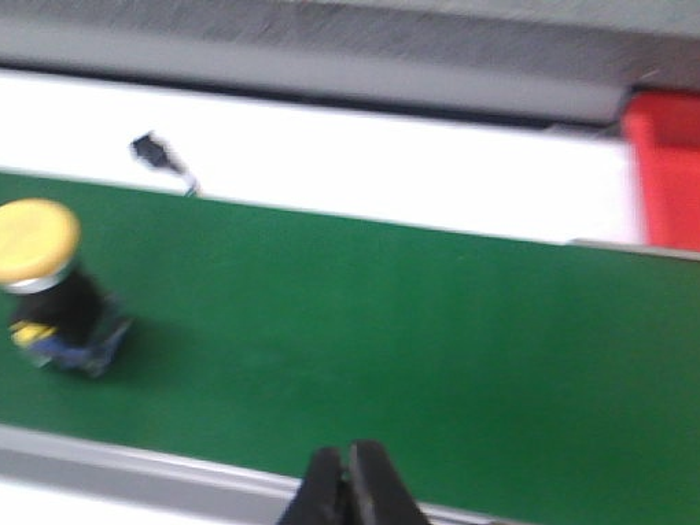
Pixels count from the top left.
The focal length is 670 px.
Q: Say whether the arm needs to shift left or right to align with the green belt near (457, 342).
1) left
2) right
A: 2)
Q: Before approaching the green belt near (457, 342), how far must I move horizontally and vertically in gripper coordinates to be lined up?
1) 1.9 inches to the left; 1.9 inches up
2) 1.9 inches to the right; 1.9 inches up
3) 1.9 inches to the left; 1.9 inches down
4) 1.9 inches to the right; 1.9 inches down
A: 4)
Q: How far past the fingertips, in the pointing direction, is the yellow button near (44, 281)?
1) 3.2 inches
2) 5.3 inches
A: 2)
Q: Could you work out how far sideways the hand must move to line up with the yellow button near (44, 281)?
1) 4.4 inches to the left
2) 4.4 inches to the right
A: 1)
